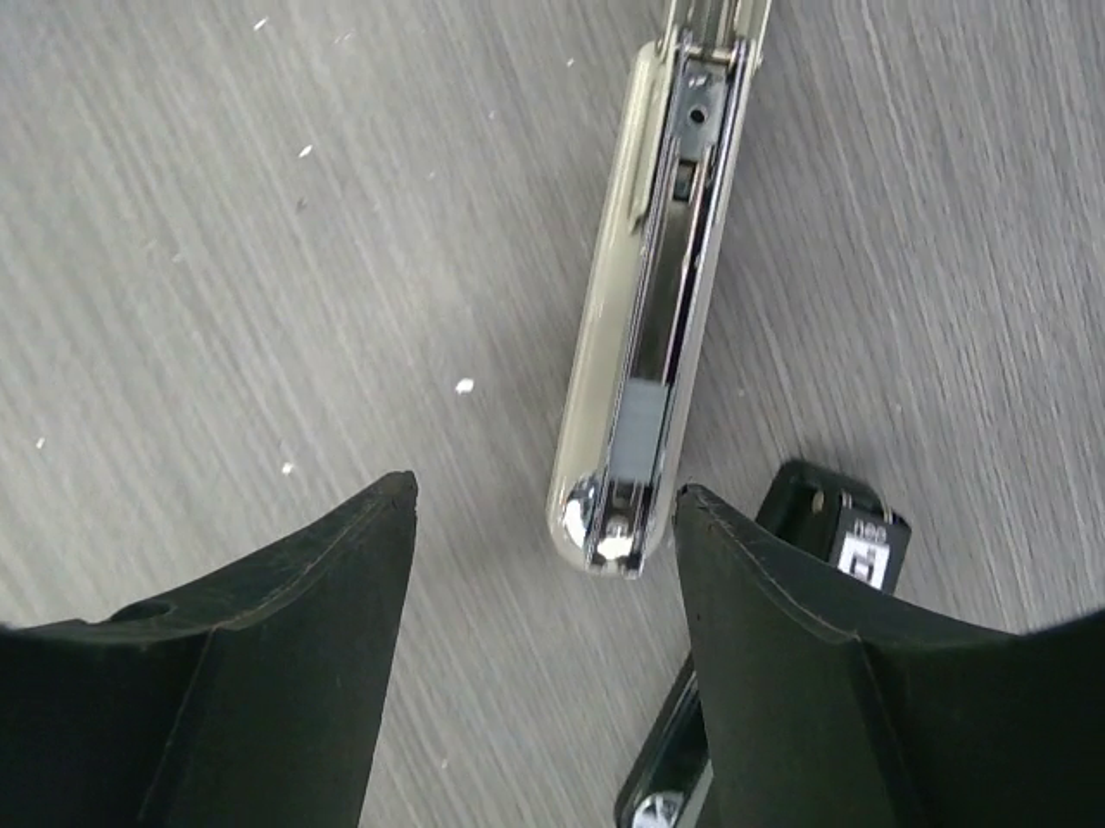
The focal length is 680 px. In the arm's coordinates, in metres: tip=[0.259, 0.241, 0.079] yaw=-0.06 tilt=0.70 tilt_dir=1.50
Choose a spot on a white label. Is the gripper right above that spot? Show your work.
White label: pixel (865, 559)
Going straight down, the gripper lands at: (543, 437)
Offset right in the picture ≈ 0.086 m
Offset up in the picture ≈ -0.025 m
Picture right, in the arm's axes = (cos(yaw), sin(yaw)) = (cos(-0.06), sin(-0.06)) = (0.998, -0.060)
Picture up, in the arm's axes = (-sin(yaw), cos(yaw)) = (0.060, 0.998)
Move = offset right × picture right + offset up × picture up = 0.086 × (0.998, -0.060) + (-0.025) × (0.060, 0.998) = (0.084, -0.030) m
Target = tip + move = (0.259, 0.241) + (0.084, -0.030) = (0.343, 0.211) m
Length of the move = √(0.084² + (-0.030)²) = 0.089 m
Lined up (within 0.02 m)? 0.089 ≥ 0.02, so no
